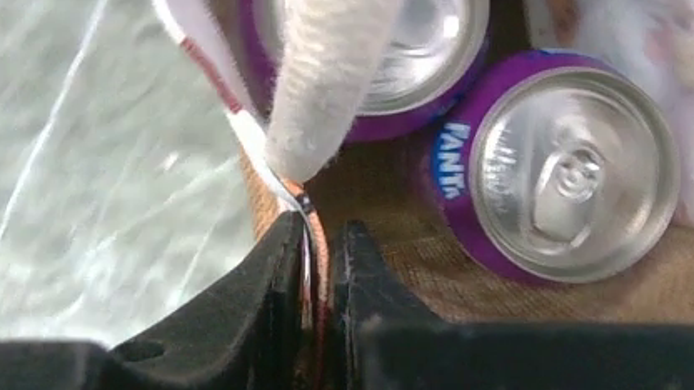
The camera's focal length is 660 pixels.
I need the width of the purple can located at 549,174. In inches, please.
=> 2.3 inches
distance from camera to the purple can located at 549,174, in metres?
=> I'd say 0.166 metres.
